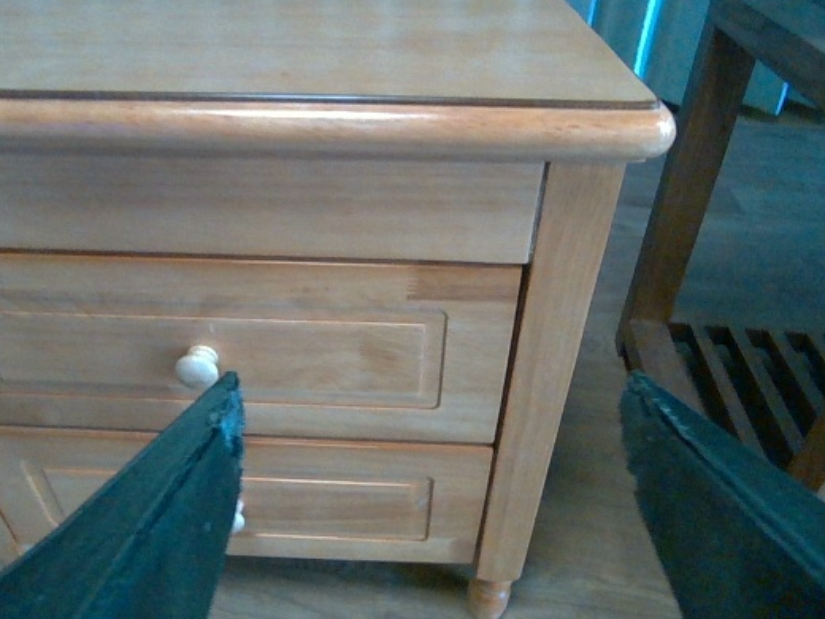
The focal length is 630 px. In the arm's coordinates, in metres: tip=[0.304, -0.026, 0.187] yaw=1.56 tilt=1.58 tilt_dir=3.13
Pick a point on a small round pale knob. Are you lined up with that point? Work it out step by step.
Small round pale knob: pixel (197, 369)
Going straight down, the gripper lands at: (415, 504)
Gap right in the picture ≈ -0.113 m
Gap up in the picture ≈ 0.211 m
Picture right, in the arm's axes = (cos(yaw), sin(yaw)) = (cos(1.56), sin(1.56)) = (0.011, 1.000)
Picture up, in the arm's axes = (-sin(yaw), cos(yaw)) = (-1.000, 0.011)
Move = gap right × picture right + gap up × picture up = -0.113 × (0.011, 1.000) + 0.211 × (-1.000, 0.011) = (-0.212, -0.111) m
Target = tip + move = (0.304, -0.026) + (-0.212, -0.111) = (0.092, -0.137) m
Distance to move = √((-0.212)² + (-0.111)²) = 0.239 m
Lined up (within 0.02 m)? 0.239 ≥ 0.02, so no
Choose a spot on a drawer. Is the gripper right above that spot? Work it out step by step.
Drawer: pixel (27, 340)
Going straight down, the gripper lands at: (415, 504)
Gap right in the picture ≈ -0.224 m
Gap up in the picture ≈ 0.233 m
Picture right, in the arm's axes = (cos(yaw), sin(yaw)) = (cos(1.56), sin(1.56)) = (0.011, 1.000)
Picture up, in the arm's axes = (-sin(yaw), cos(yaw)) = (-1.000, 0.011)
Move = gap right × picture right + gap up × picture up = -0.224 × (0.011, 1.000) + 0.233 × (-1.000, 0.011) = (-0.235, -0.221) m
Target = tip + move = (0.304, -0.026) + (-0.235, -0.221) = (0.069, -0.247) m
Distance to move = √((-0.235)² + (-0.221)²) = 0.323 m
Lined up (within 0.02 m)? 0.323 ≥ 0.02, so no
